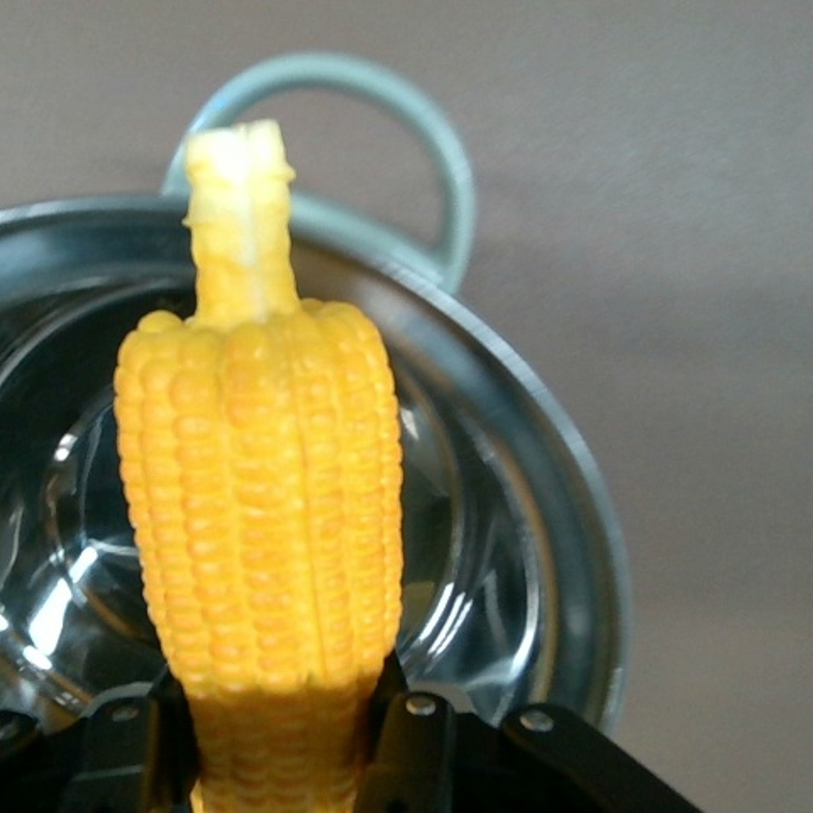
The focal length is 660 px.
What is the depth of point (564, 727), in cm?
10.6
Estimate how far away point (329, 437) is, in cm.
11.0
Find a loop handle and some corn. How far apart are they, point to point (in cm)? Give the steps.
Loop handle: at (442, 170), depth ≈ 26.4 cm
Corn: at (258, 524), depth ≈ 11.1 cm
Difference in the image plane ≈ 12.9 cm
Depth difference = 26.4 - 11.1 = 15.3 cm
Total distance = √(difference in the image plane² + depth difference²) = √(12.9² + 15.3²) = 20.0 cm
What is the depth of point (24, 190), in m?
0.264
